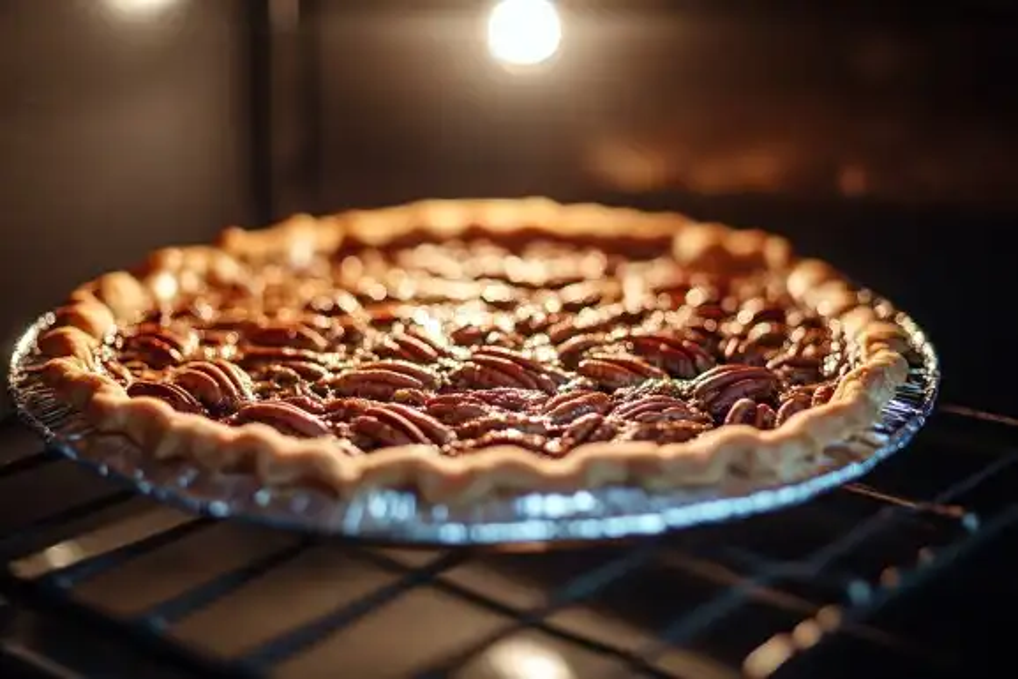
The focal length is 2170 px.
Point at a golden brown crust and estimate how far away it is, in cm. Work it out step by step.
Position in the image: (498, 459)
Edge pixels: (39, 346), (907, 367)
Size in the image = √((907 - 39)² + (367 - 346)²) = 868 px
Real size ≈ 22.7 cm
Depth = focal length × real size / size in the image = 2170 × 22.7 / 868 = 56.8 cm
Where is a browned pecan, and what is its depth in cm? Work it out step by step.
Position in the image: (283, 418)
Edge pixels: (237, 411), (330, 431)
Size in the image = √((330 - 237)² + (431 - 411)²) = 95 px
Real size ≈ 2.5 cm
Depth = focal length × real size / size in the image = 2170 × 2.5 / 95 = 57.1 cm
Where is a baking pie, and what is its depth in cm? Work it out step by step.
Position in the image: (484, 355)
Edge pixels: (39, 348), (907, 348)
Size in the image = 907 - 39 = 868 px
Real size ≈ 25.3 cm
Depth = focal length × real size / size in the image = 2170 × 25.3 / 868 = 63.2 cm
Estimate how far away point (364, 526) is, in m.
0.508
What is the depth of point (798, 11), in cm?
67.5
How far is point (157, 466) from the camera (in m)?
0.538
